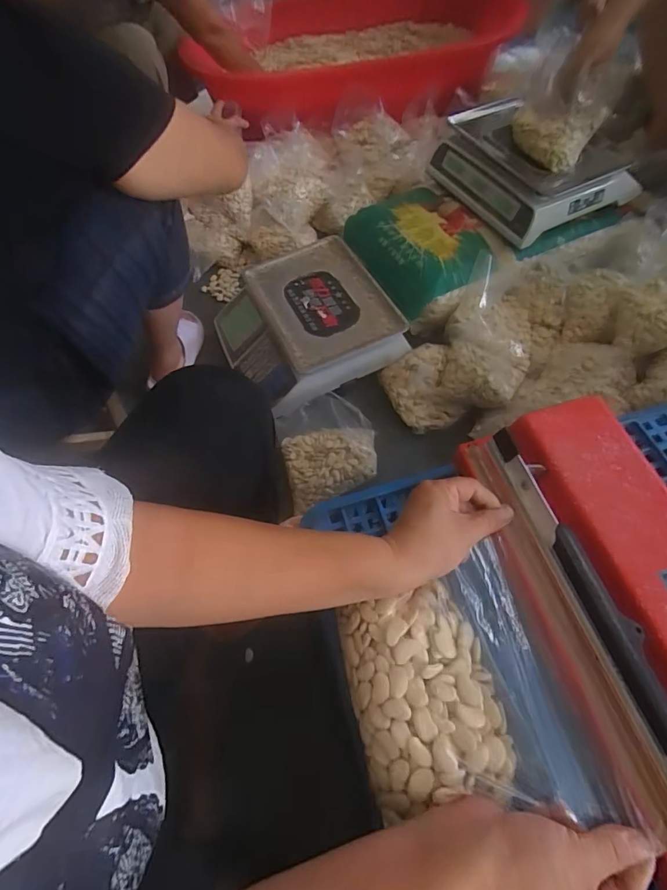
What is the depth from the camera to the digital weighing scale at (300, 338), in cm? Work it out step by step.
Edge pixels: (228, 364), (382, 289)
True span across the view ~ 36.4 cm
Span in the image = sqrt((382 - 228)**2 + (364 - 289)**2) = 171 px
Focal length ~ 440 px
Distance = focal length * true span / span in the image = 440 * 36.4 / 171 = 93.7 cm
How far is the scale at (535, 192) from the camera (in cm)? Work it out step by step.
Edge pixels: (447, 119), (630, 201)
True span across the view ~ 42.6 cm
Span in the image = sqrt((630 - 447)**2 + (201 - 119)**2) = 201 px
Distance = focal length * true span / span in the image = 440 * 42.6 / 201 = 93.3 cm
